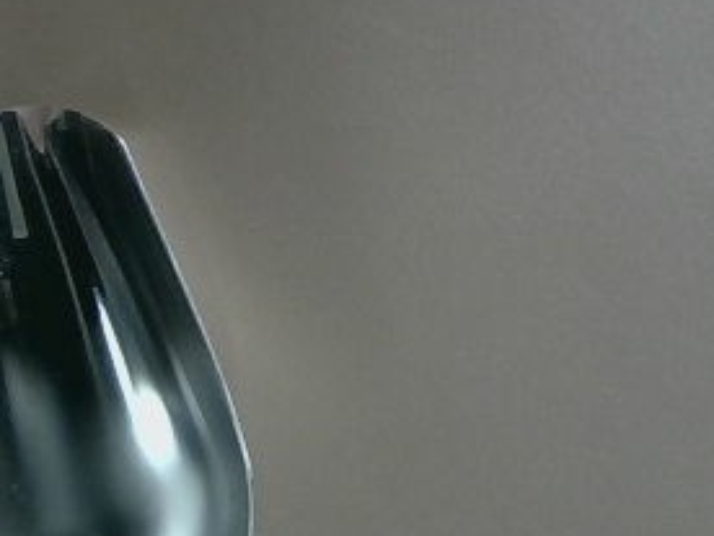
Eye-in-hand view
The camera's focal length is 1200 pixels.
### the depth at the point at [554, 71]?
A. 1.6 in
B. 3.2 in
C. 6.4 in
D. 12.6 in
D

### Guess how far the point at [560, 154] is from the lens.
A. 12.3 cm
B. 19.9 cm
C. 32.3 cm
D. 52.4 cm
C

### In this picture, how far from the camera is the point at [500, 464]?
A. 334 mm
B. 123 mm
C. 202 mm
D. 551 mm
A

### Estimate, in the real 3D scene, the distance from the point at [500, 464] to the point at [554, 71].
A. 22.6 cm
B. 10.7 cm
B

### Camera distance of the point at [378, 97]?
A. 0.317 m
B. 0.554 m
A

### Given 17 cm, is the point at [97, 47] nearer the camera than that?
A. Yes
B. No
B

